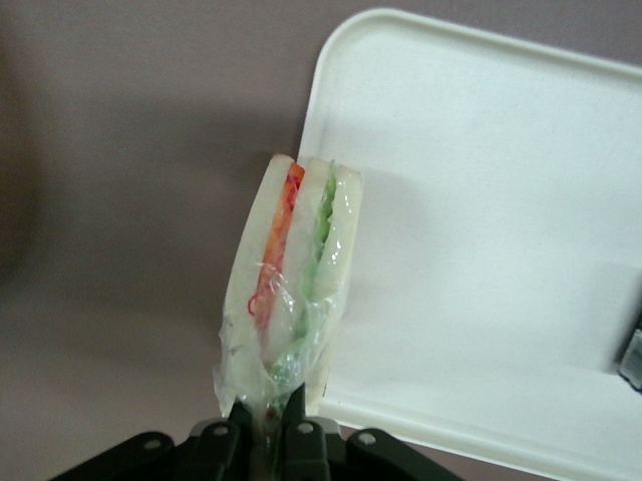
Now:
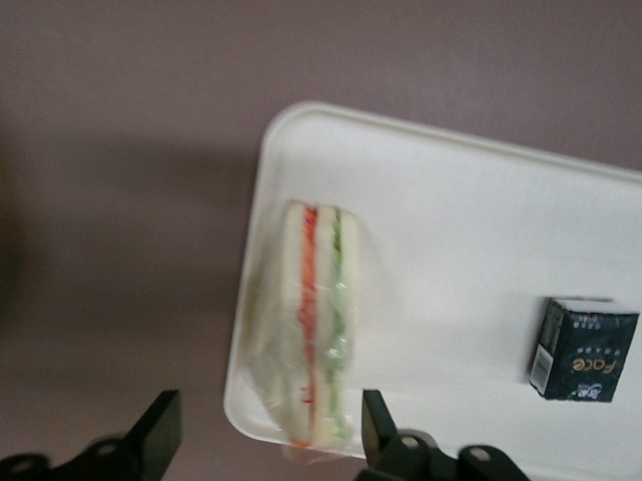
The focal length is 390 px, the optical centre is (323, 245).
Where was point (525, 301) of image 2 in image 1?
[625, 274]
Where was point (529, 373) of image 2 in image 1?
[618, 362]
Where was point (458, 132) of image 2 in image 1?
[567, 51]
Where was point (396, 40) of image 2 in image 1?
out of view
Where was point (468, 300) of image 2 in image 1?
[552, 268]
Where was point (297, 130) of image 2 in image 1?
[358, 45]
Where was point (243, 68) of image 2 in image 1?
out of view
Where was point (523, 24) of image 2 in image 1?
out of view
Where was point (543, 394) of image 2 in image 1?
[637, 387]
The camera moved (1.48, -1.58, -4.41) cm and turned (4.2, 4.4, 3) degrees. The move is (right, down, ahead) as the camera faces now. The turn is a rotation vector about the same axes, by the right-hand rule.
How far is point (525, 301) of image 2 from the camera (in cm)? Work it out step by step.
Match in image 1: (625, 274)
Lens distortion: small
Corrected for the turn = (625, 274) rotated by (-4.2, -4.4, -3) degrees = (583, 286)
Parallax in x = 583 - 525 = 58 px
Pixels from centre = 583 - 323 = 260 px
Depth = (focal length * move right - pixels from centre * move ahead) / parallax = (390 * 1.48 - 260 * (-4.41)) / 58 = (577.2 - (-1146.6)) / 58 = 1723.8 / 58 = 29.7 cm
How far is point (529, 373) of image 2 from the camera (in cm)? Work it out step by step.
Match in image 1: (618, 362)
Lens distortion: small
Corrected for the turn = (618, 362) rotated by (-4.2, -4.4, -3) degrees = (586, 372)
Parallax in x = 586 - 529 = 57 px
Pixels from centre = 586 - 323 = 263 px
Depth = (focal length * move right - pixels from centre * move ahead) / parallax = (390 * 1.48 - 263 * (-4.41)) / 57 = (577.2 - (-1159.83)) / 57 = 1737.03 / 57 = 30.5 cm
